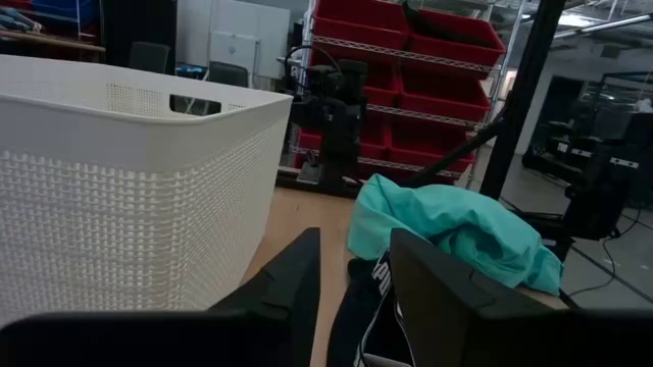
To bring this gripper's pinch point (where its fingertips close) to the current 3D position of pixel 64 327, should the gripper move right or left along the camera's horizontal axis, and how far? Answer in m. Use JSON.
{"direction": "left", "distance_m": 0.038}

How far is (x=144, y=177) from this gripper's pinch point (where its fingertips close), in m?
0.11

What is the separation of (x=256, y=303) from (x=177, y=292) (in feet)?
0.51

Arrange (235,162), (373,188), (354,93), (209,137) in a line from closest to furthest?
(209,137)
(235,162)
(373,188)
(354,93)

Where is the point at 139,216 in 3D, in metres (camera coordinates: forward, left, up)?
(0.161, 0.093, -0.014)

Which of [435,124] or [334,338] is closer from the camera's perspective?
[334,338]

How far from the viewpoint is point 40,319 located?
35mm

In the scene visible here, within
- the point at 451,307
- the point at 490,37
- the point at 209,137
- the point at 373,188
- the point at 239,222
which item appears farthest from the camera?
the point at 490,37

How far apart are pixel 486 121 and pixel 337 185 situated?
1905 millimetres

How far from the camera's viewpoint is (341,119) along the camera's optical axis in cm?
58.2

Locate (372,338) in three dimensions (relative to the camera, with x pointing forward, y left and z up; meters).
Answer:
(0.316, -0.042, -0.146)

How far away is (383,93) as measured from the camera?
7.078 feet

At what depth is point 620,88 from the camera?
472.5cm

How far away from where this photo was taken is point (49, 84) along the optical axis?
1.325 feet

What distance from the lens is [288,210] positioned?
0.64 metres

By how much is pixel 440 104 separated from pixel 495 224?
76.50 inches

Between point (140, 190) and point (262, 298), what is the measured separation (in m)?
0.12

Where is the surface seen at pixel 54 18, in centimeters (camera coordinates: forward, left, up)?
(402.1, 337.3, 207.1)

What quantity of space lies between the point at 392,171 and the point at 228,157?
2.06 meters

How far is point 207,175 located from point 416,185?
0.64 meters

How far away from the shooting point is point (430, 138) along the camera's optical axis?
92.18 inches

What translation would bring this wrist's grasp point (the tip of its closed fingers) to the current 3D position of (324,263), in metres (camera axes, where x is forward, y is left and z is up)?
(0.362, 0.016, -0.090)

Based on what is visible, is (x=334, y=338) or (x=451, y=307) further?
(x=334, y=338)

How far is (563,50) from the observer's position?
500.2 cm

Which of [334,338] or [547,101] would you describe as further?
[547,101]

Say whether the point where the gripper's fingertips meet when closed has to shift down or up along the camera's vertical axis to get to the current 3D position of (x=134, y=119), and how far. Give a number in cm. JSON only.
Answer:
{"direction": "up", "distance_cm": 4.8}

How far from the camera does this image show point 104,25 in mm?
4029
